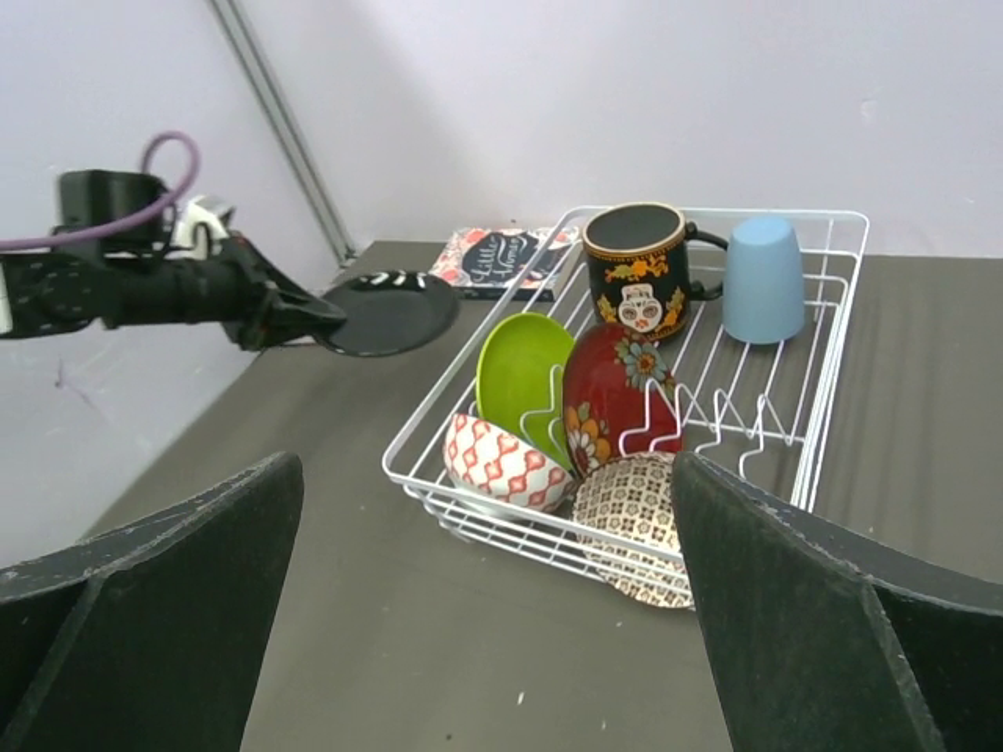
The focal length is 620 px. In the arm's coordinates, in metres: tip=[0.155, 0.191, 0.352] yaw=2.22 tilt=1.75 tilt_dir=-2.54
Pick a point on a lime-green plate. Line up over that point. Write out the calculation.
Lime-green plate: pixel (524, 348)
Where the gripper would land: below the image
Offset right in the image ≈ -0.030 m
Offset up in the image ≈ 0.343 m
Image right, in the arm's axes = (cos(yaw), sin(yaw)) = (cos(2.22), sin(2.22)) = (-0.605, 0.797)
Image up, in the arm's axes = (-sin(yaw), cos(yaw)) = (-0.797, -0.605)
Move = offset right · image right + offset up · image up = -0.030 · (-0.605, 0.797) + 0.343 · (-0.797, -0.605) = (-0.255, -0.231) m
Target = tip + move = (0.155, 0.191) + (-0.255, -0.231) = (-0.100, -0.040) m
Distance to move = √((-0.255)² + (-0.231)²) = 0.344 m
Lined up before moving (within 0.02 m)? 0.344 ≥ 0.02, so no
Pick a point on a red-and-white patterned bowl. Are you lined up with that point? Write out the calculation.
Red-and-white patterned bowl: pixel (489, 461)
Where the gripper would land: below the image
Offset right in the image ≈ -0.060 m
Offset up in the image ≈ 0.211 m
Image right, in the arm's axes = (cos(yaw), sin(yaw)) = (cos(2.22), sin(2.22)) = (-0.605, 0.797)
Image up, in the arm's axes = (-sin(yaw), cos(yaw)) = (-0.797, -0.605)
Move = offset right · image right + offset up · image up = -0.060 · (-0.605, 0.797) + 0.211 · (-0.797, -0.605) = (-0.132, -0.175) m
Target = tip + move = (0.155, 0.191) + (-0.132, -0.175) = (0.023, 0.016) m
Distance to move = √((-0.132)² + (-0.175)²) = 0.219 m
Lined up (within 0.02 m)? 0.219 ≥ 0.02, so no
